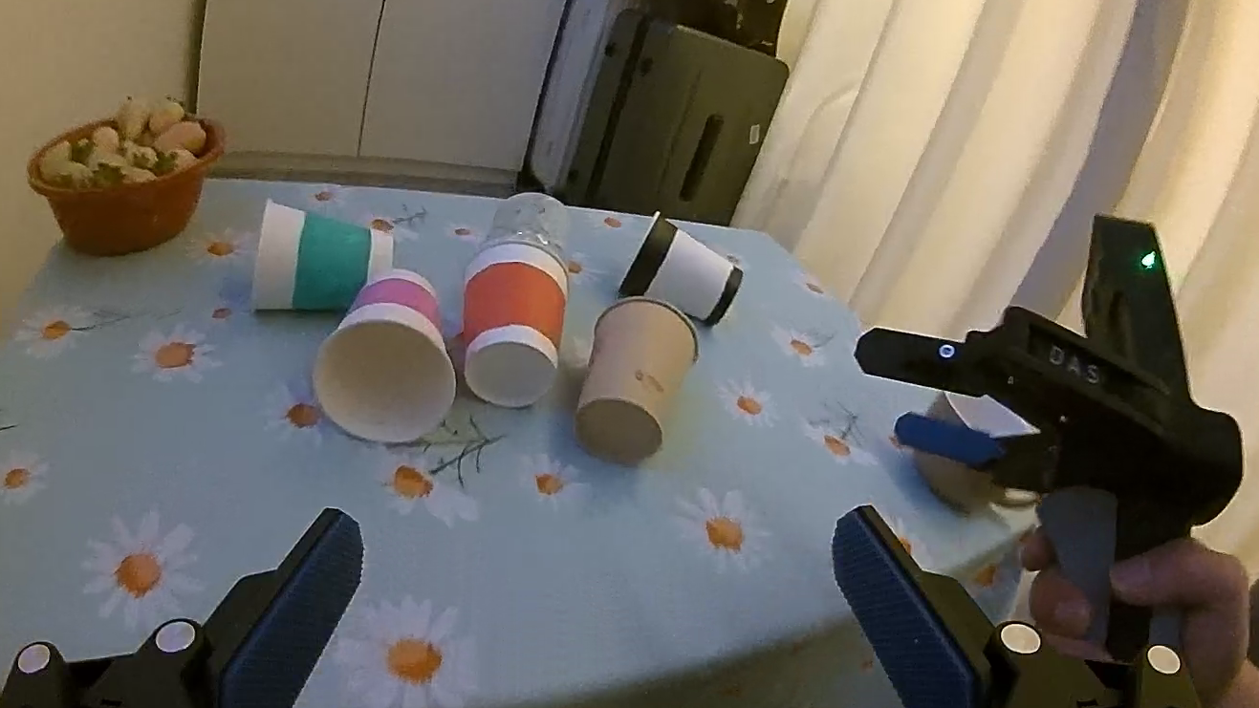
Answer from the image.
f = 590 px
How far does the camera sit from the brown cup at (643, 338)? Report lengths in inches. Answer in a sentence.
The estimated depth of the brown cup at (643, 338) from the camera is 13.8 in.
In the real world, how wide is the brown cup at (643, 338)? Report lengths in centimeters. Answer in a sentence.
In reality, the brown cup at (643, 338) is 5.3 cm wide.
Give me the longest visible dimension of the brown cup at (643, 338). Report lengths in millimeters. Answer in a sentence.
The true length of the brown cup at (643, 338), not its pixel size, is 104 mm.
